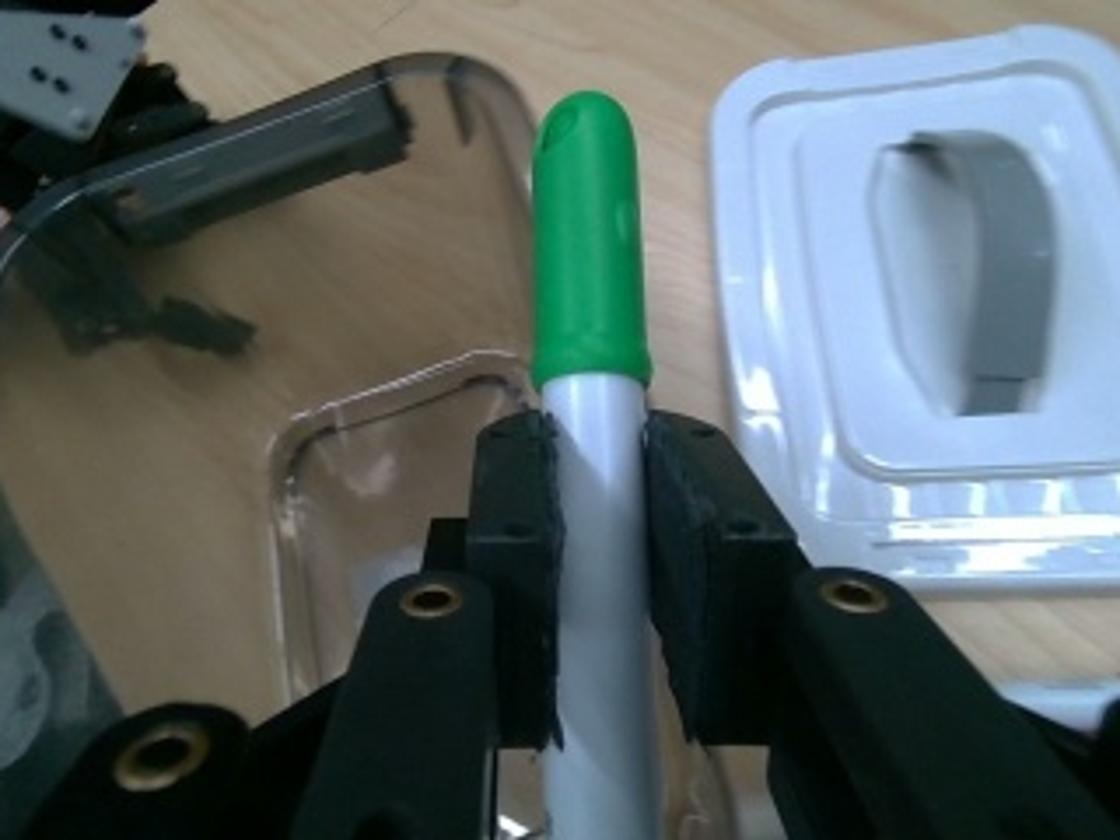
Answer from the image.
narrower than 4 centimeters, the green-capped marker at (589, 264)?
Yes

